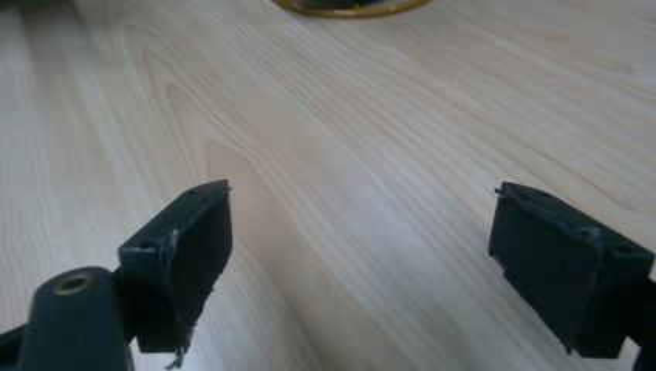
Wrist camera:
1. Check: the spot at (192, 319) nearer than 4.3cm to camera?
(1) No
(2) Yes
1
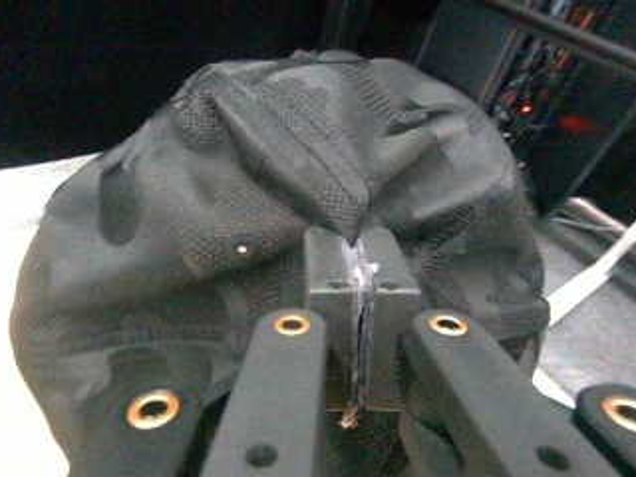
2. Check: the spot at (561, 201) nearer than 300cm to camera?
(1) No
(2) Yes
2
